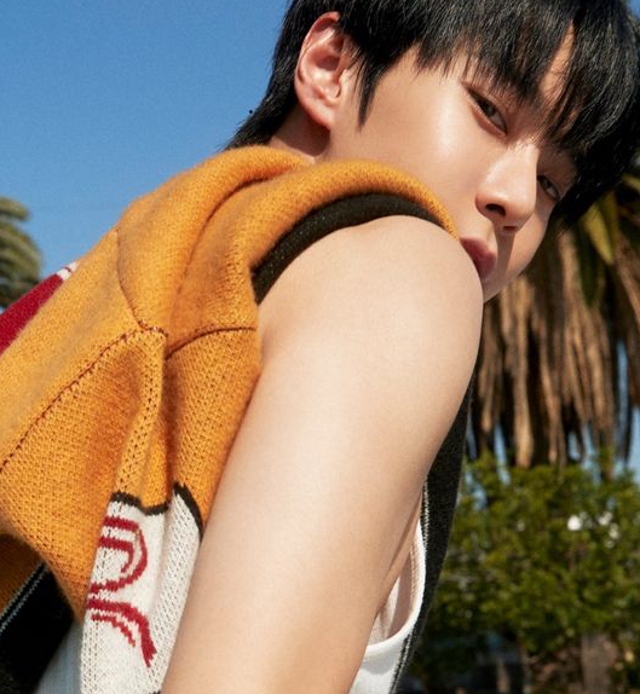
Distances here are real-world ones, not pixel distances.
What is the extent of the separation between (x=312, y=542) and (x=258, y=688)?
0.10 metres

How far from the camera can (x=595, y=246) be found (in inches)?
595

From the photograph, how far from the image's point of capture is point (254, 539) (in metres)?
0.82

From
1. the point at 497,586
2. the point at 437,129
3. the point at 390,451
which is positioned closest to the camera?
the point at 390,451

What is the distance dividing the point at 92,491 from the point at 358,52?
614 mm

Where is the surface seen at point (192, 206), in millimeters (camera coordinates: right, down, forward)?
(-102, -114, 1036)

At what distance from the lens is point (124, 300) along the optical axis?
969 millimetres

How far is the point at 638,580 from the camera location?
13.9 m

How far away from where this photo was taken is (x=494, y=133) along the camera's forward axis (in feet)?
4.18

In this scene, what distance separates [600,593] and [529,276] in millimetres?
4441

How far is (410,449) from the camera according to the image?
0.88 meters

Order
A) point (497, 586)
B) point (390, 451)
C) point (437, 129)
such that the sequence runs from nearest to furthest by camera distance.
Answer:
1. point (390, 451)
2. point (437, 129)
3. point (497, 586)

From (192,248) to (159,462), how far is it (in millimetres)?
175

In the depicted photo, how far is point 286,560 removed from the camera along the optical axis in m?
0.81

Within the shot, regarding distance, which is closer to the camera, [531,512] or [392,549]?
[392,549]

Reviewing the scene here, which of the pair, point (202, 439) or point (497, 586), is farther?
point (497, 586)

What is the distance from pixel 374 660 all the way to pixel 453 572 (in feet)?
44.0

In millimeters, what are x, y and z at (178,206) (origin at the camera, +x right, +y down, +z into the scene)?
(-115, -114, 1040)

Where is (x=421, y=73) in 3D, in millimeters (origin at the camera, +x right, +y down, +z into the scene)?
(102, -275, 1287)

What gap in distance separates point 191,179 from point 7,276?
15109 millimetres

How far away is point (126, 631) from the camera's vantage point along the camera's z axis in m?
0.92

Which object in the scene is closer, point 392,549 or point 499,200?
point 392,549

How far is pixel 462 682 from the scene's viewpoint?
59.3 ft
